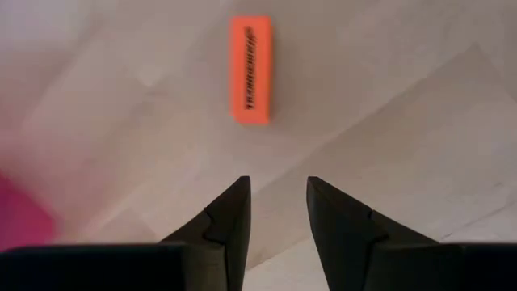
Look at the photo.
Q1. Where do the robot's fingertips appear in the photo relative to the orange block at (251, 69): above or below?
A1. In the photo, the robot's fingertips are below the orange block at (251, 69).

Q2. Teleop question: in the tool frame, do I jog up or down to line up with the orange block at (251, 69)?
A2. You'd move up.

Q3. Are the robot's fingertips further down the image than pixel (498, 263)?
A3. No.

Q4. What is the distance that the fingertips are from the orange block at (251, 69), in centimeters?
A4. Estimated at 7.1 centimeters.

